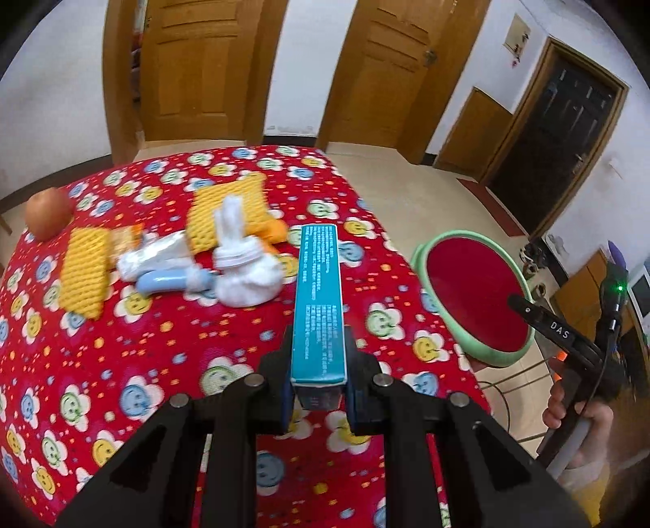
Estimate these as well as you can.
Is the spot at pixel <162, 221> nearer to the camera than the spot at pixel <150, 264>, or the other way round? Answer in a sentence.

In the depth comparison of the spot at pixel <150, 264> and the spot at pixel <162, 221>, the closer one is the spot at pixel <150, 264>.

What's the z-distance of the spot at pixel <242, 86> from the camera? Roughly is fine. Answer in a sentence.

From the lens, the spot at pixel <242, 86> is about 1172 mm away.

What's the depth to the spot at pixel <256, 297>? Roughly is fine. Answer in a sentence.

The spot at pixel <256, 297> lies at roughly 194 mm from the camera.

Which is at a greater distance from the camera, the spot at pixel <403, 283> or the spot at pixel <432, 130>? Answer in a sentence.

As for the spot at pixel <403, 283> and the spot at pixel <432, 130>, the farther away is the spot at pixel <432, 130>.

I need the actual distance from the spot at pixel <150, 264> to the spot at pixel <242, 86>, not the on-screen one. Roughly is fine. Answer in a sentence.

A straight line from the spot at pixel <150, 264> to the spot at pixel <242, 86> would be 1532 mm long.

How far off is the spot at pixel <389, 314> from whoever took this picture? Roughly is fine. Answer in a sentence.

The image puts the spot at pixel <389, 314> at a depth of 229 mm.

